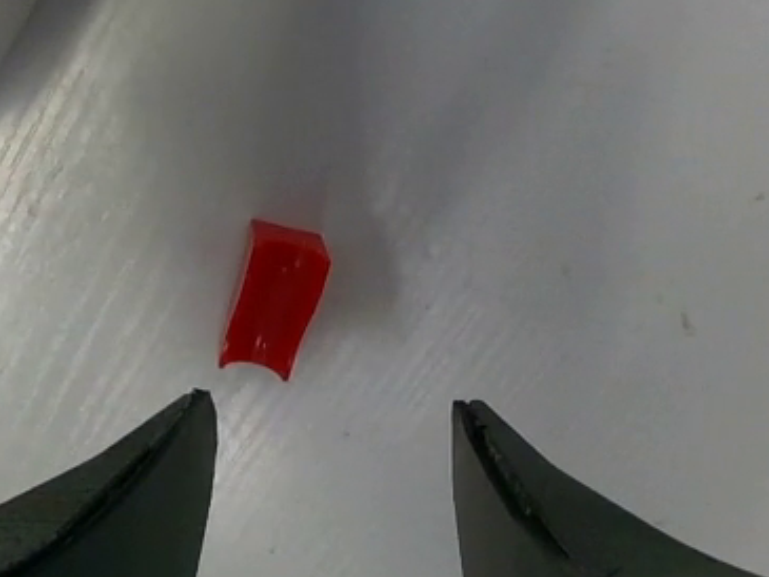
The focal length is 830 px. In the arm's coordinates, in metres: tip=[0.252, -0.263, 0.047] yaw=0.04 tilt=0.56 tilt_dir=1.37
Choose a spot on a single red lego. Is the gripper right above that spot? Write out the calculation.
Single red lego: pixel (274, 297)
Where the gripper would land: (313, 333)
Error right in the picture ≈ -0.009 m
Error up in the picture ≈ 0.012 m
Picture right, in the arm's axes = (cos(yaw), sin(yaw)) = (cos(0.04), sin(0.04)) = (0.999, 0.040)
Picture up, in the arm's axes = (-sin(yaw), cos(yaw)) = (-0.040, 0.999)
Move = error right × picture right + error up × picture up = -0.009 × (0.999, 0.040) + 0.012 × (-0.040, 0.999) = (-0.009, 0.012) m
Target = tip + move = (0.252, -0.263) + (-0.009, 0.012) = (0.243, -0.251) m
Length of the move = √((-0.009)² + 0.012²) = 0.015 m
Lined up (within 0.02 m)? 0.015 < 0.02, so yes
